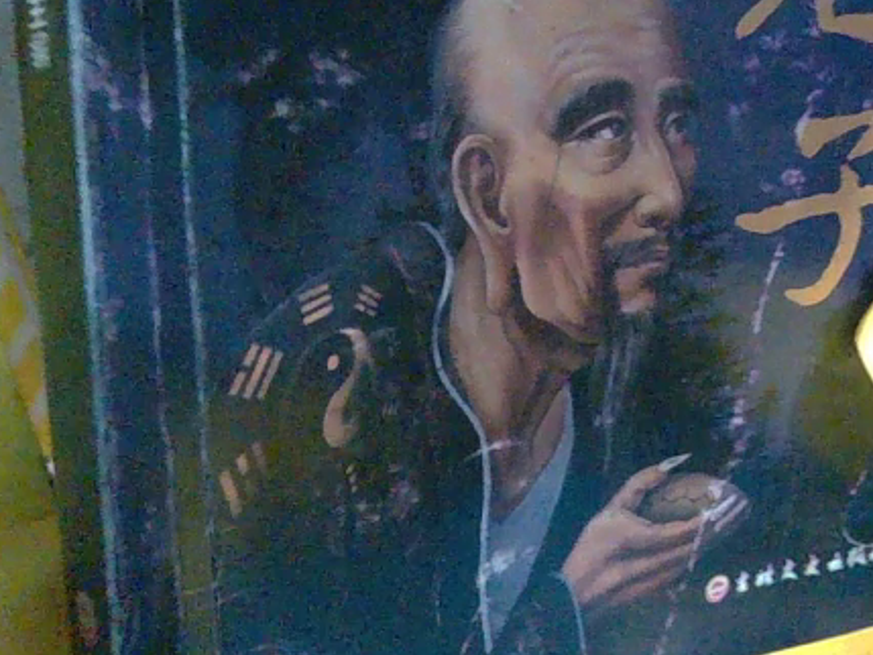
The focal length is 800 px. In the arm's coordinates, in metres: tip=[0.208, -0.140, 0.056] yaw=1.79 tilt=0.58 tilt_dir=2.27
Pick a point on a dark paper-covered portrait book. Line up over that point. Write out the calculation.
Dark paper-covered portrait book: at (499, 118)
Spot straight below the gripper: (510, 487)
Gap right in the image ≈ -0.001 m
Gap up in the image ≈ 0.048 m
Image right, in the arm's axes = (cos(yaw), sin(yaw)) = (cos(1.79), sin(1.79)) = (-0.217, 0.976)
Image up, in the arm's axes = (-sin(yaw), cos(yaw)) = (-0.976, -0.217)
Move = gap right · image right + gap up · image up = -0.001 · (-0.217, 0.976) + 0.048 · (-0.976, -0.217) = (-0.047, -0.011) m
Goal = tip + move = (0.208, -0.140) + (-0.047, -0.011) = (0.161, -0.151) m
Distance to move = √((-0.047)² + (-0.011)²) = 0.048 m
Lined up before the move (within 0.02 m)? 0.048 ≥ 0.02, so no
